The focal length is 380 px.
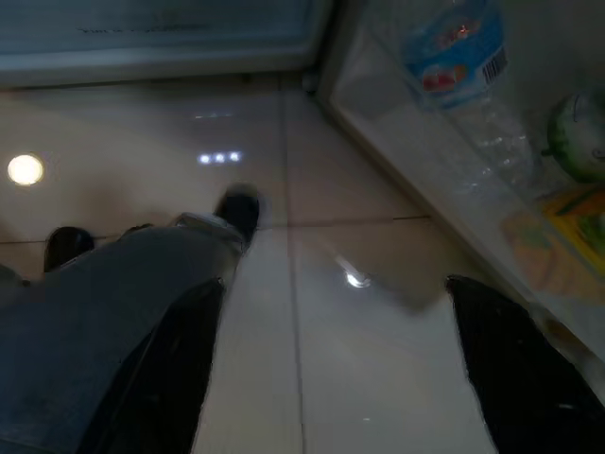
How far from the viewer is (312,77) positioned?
0.614 m

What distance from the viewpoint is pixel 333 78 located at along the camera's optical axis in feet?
1.700

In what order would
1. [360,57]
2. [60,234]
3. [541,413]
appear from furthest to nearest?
[60,234]
[360,57]
[541,413]

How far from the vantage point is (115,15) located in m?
0.498

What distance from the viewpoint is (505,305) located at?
90 millimetres

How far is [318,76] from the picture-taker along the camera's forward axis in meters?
0.598

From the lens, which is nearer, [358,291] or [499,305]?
[499,305]

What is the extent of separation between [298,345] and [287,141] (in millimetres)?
336

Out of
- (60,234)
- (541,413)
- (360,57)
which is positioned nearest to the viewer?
(541,413)

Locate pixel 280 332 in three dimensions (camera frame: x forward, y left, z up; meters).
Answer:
(0.622, 0.032, -0.183)

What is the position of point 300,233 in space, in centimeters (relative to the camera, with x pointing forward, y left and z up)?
(63.2, -0.1, -2.1)

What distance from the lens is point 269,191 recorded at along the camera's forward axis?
629 mm

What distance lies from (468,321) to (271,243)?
53.5 centimetres

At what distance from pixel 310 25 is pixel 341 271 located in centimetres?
37.3

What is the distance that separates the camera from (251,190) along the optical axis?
2.059 feet

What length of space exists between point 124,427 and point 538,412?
76 mm

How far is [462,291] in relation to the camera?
0.106 m

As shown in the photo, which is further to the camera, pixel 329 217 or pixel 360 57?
pixel 329 217

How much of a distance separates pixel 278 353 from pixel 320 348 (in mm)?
70

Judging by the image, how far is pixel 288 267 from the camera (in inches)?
24.72

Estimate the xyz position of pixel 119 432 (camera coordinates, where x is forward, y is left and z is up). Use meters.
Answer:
(0.065, 0.031, -0.036)

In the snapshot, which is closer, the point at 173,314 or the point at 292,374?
the point at 173,314

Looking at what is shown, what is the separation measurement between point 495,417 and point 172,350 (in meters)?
0.074
